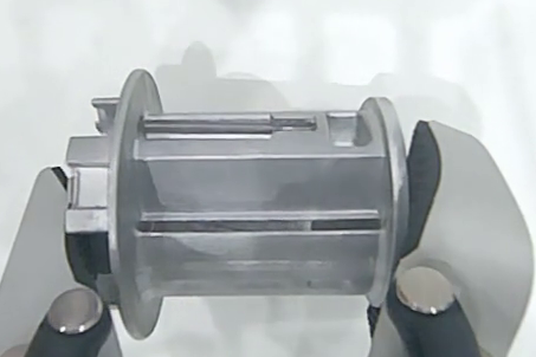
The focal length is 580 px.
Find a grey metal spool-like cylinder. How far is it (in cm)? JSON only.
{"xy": [285, 203], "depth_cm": 10.7}
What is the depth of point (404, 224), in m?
0.10
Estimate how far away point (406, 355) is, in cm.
7.9
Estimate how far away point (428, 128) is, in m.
0.11
